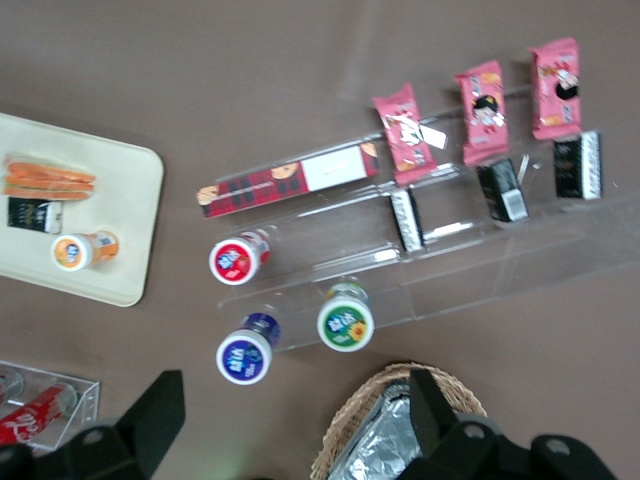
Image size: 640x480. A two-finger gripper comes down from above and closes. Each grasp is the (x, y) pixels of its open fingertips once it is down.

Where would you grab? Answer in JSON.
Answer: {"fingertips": [[384, 223], [424, 213]]}

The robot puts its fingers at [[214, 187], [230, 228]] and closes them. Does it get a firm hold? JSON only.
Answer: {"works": false, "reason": "off_balance"}

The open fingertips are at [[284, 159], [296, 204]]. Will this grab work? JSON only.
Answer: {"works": true}

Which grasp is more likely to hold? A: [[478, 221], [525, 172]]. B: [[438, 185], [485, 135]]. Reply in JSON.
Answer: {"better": "A", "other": "misses"}

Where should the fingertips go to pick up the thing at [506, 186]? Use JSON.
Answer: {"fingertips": [[493, 156], [509, 228]]}

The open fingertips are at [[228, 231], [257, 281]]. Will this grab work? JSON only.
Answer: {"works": true}

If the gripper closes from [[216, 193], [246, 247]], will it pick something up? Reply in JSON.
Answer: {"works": false, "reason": "finger_hits_object"}

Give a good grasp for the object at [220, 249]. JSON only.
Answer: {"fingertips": [[224, 231], [255, 284]]}

